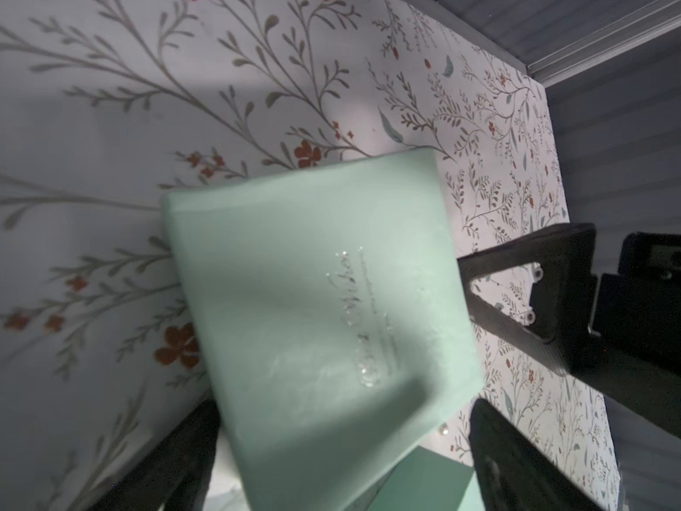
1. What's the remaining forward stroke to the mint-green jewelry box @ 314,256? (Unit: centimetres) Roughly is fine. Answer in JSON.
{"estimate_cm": 1}
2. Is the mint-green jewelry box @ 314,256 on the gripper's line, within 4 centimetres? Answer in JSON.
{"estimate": false}
